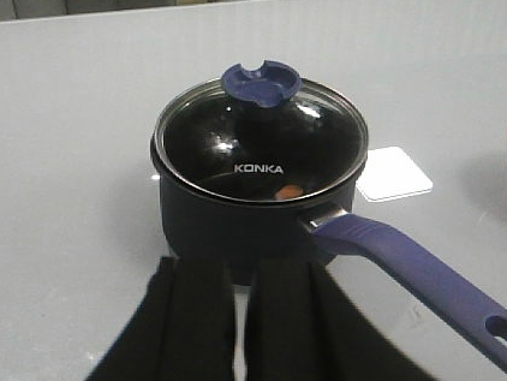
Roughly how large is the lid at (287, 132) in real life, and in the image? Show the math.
Physical size: about 16.6 cm
Endpoints: (155, 132), (367, 132)
Size in pixels = 367 - 155 = 212 px
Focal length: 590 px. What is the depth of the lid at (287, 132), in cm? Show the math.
Distance = focal length * physical size / size in pixels = 590 * 16.6 / 212 = 46.2 cm
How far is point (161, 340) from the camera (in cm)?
9.0
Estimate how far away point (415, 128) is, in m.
0.660
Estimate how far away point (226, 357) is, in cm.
8.9
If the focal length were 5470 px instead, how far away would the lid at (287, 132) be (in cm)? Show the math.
Distance = focal length * physical size / size in pixels = 5470 * 16.6 / 212 = 428.3 cm
